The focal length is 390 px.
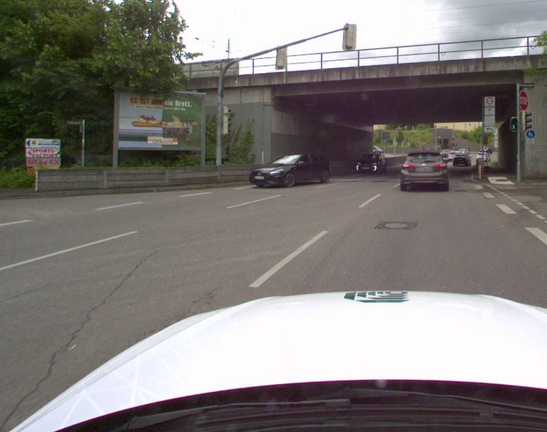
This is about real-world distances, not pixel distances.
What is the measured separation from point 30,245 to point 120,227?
1.58 metres

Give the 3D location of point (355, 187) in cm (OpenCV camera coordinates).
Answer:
(337, -111, 1573)

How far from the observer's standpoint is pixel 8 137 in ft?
71.4

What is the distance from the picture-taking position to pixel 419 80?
64.2ft

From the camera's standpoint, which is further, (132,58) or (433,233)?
(132,58)

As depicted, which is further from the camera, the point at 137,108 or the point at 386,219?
the point at 137,108

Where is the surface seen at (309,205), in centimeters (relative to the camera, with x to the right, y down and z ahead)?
(102, -26, 1065)

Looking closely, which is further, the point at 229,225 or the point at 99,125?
the point at 99,125

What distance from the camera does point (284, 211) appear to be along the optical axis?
9.89m

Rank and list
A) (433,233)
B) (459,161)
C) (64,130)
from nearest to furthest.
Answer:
1. (433,233)
2. (64,130)
3. (459,161)

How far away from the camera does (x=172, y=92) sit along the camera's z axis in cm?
1943

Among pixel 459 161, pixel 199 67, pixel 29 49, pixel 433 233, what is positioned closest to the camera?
pixel 433 233

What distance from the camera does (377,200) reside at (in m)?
11.1

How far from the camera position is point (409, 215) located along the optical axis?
847 centimetres

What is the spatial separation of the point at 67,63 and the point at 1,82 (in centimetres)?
347

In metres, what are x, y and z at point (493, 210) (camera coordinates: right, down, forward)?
(5.13, -0.01, 8.32)

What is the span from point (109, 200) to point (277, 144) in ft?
41.9

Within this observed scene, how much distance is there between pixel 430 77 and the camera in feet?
62.8

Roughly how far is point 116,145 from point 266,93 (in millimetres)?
8712

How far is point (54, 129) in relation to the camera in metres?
21.5

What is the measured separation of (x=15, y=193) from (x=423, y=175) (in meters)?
15.1

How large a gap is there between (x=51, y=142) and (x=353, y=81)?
1459 centimetres

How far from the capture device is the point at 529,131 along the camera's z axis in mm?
16765
